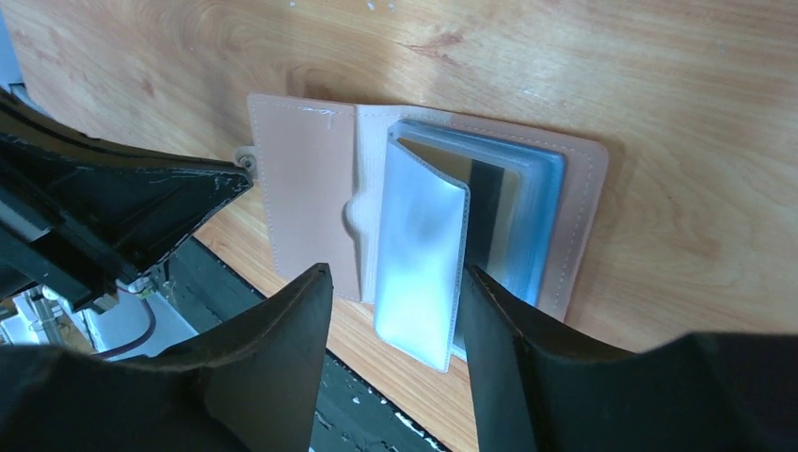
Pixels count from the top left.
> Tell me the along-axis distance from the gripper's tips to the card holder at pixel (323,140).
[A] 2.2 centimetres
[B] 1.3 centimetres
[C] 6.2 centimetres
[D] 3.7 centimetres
[C]
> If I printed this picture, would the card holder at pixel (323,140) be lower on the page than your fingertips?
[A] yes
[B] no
[B]
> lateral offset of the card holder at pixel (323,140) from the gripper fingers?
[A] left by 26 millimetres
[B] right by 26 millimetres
[A]
